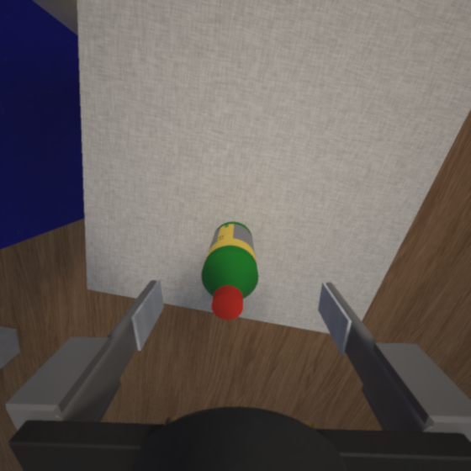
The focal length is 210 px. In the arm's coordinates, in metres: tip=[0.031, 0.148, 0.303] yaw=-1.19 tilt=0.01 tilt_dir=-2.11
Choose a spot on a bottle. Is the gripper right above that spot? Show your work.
Bottle: pixel (230, 269)
Spot straight below the gripper: (239, 213)
Error right in the image ≈ -0.010 m
Error up in the image ≈ -0.026 m
Image right, in the arm's axes = (cos(yaw), sin(yaw)) = (cos(-1.19), sin(-1.19)) = (0.372, -0.928)
Image up, in the arm's axes = (-sin(yaw), cos(yaw)) = (0.928, 0.372)
Move = error right × image right + error up × image up = -0.010 × (0.372, -0.928) + (-0.026) × (0.928, 0.372) = (-0.028, 0.000) m
Goal = tip + move = (0.031, 0.148) + (-0.028, 0.000) = (0.003, 0.148) m
Length of the move = √((-0.028)² + 0.000²) = 0.028 m
Lined up (within 0.02 m)? 0.028 ≥ 0.02, so no
